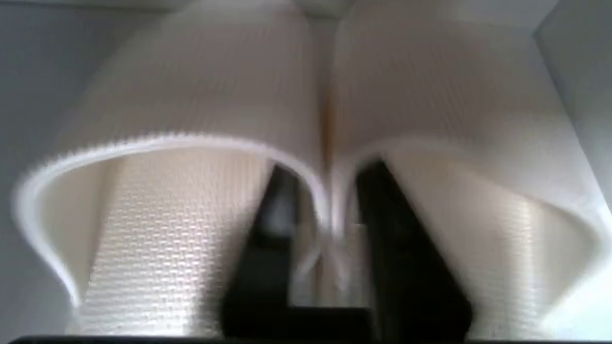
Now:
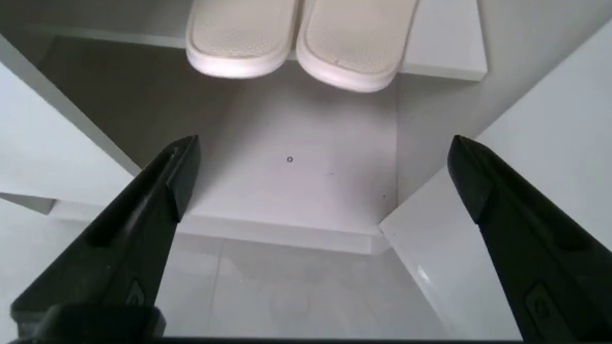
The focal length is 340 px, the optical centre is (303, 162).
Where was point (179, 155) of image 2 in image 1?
on the gripper
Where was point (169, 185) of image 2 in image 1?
on the gripper
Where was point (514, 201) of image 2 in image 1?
on the gripper
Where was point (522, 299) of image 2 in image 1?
on the gripper
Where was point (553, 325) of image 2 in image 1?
on the gripper
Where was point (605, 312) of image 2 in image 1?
on the gripper
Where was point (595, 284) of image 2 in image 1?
on the gripper
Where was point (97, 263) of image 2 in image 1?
on the gripper
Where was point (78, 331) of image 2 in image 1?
on the gripper
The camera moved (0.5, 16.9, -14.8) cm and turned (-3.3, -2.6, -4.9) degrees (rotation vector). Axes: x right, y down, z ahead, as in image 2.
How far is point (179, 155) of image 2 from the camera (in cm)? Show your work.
Match in image 1: it moves with the camera, so can't triangulate
Depth ≈ 10.7 cm
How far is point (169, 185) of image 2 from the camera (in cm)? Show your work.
Match in image 1: it moves with the camera, so can't triangulate
Depth ≈ 9.6 cm
